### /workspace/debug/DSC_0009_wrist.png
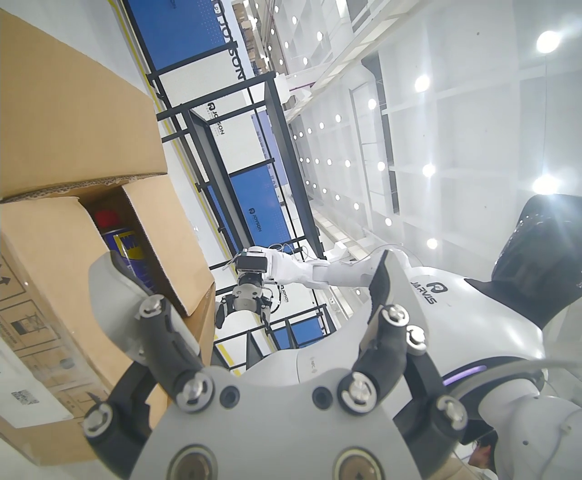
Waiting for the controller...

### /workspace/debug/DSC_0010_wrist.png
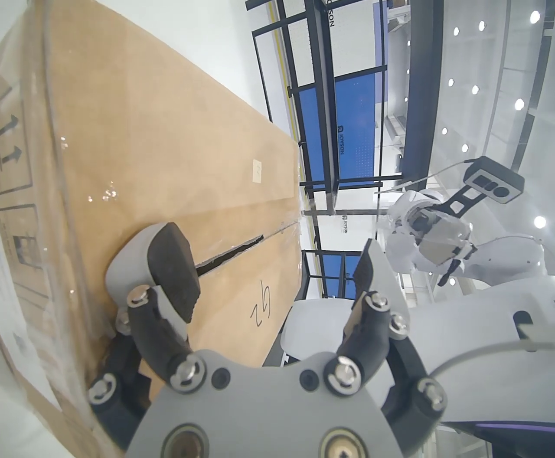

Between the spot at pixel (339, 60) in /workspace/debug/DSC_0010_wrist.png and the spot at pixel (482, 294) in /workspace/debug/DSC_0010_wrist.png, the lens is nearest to the spot at pixel (482, 294) in /workspace/debug/DSC_0010_wrist.png.
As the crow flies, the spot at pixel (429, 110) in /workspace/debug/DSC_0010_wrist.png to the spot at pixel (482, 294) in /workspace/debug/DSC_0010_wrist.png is 0.6 m.
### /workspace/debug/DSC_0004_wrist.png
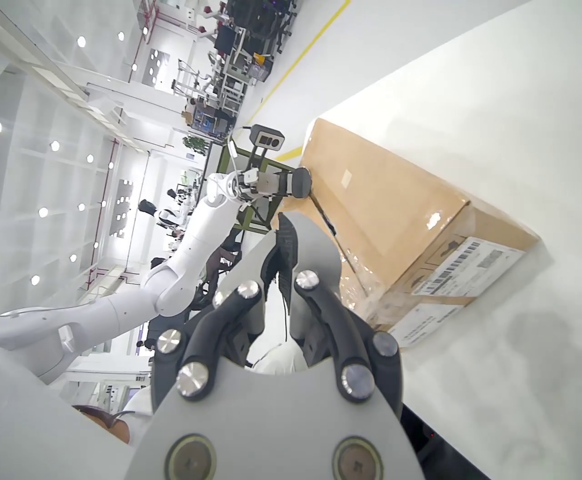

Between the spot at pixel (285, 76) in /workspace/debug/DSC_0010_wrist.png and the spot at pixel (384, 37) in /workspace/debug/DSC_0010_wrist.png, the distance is 1.1 m.
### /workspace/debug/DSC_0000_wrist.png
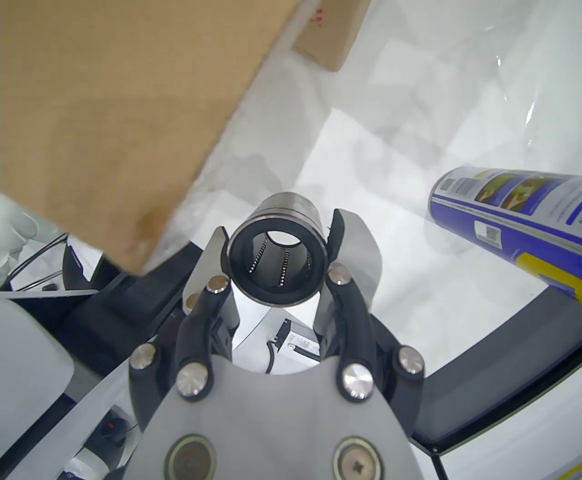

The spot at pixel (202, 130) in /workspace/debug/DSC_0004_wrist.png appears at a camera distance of 5.3 m.
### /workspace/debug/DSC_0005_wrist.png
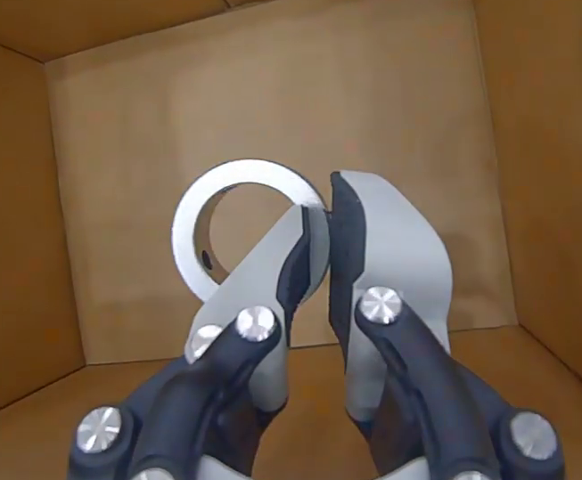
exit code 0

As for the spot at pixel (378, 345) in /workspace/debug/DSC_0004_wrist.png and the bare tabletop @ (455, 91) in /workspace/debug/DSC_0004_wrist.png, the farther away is the bare tabletop @ (455, 91) in /workspace/debug/DSC_0004_wrist.png.
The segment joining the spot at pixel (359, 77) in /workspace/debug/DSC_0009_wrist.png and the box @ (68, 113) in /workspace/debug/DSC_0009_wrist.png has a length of 6.0 m.
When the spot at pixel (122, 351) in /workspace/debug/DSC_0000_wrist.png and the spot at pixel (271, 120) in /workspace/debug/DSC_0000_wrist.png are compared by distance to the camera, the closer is the spot at pixel (271, 120) in /workspace/debug/DSC_0000_wrist.png.
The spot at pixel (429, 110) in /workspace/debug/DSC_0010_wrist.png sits 0.6 m from the camera.
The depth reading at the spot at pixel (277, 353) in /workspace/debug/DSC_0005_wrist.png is 0.1 m.
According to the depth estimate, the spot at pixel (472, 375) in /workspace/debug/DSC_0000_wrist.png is 0.5 m from the camera.
